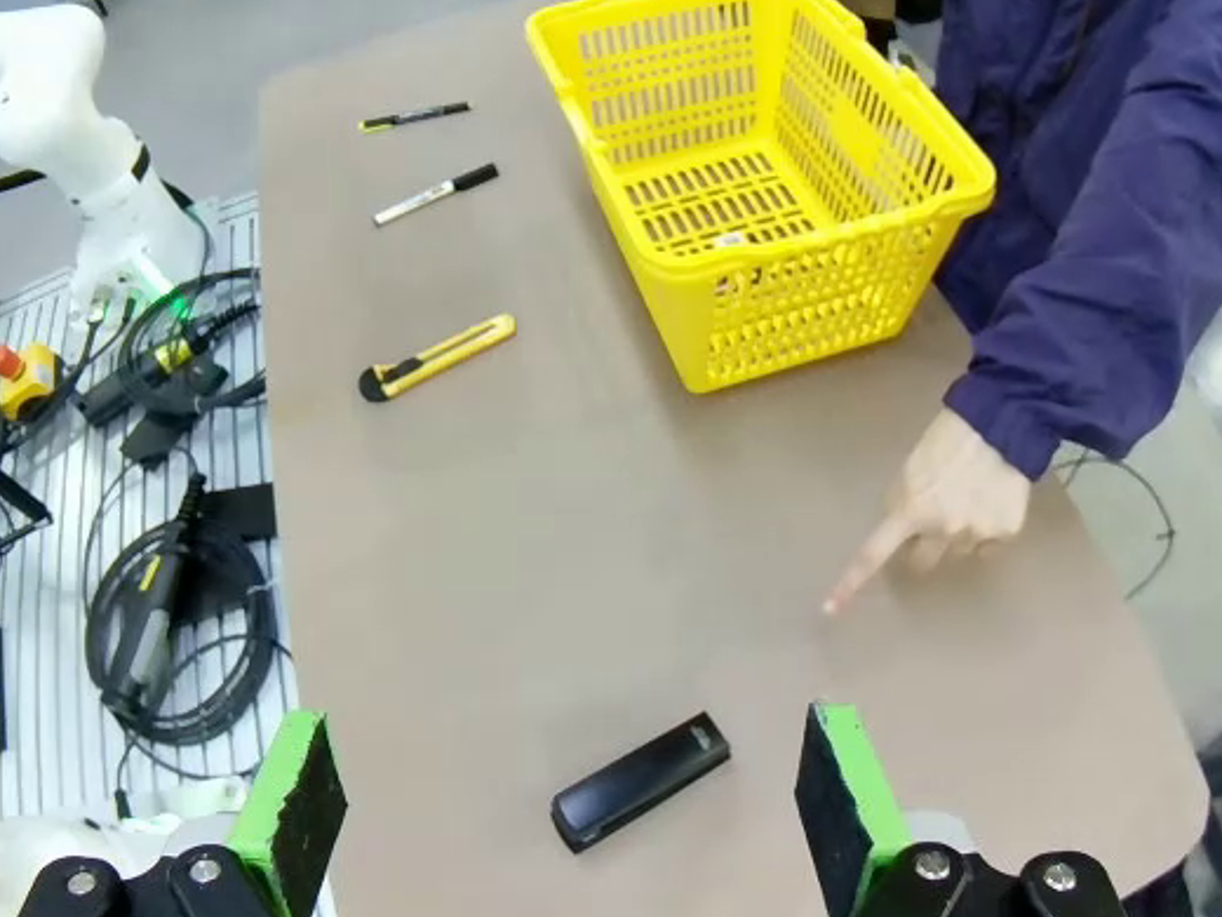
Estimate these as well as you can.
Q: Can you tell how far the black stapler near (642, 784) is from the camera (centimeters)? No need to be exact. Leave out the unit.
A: 50
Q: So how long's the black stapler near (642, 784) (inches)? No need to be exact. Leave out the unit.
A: 5
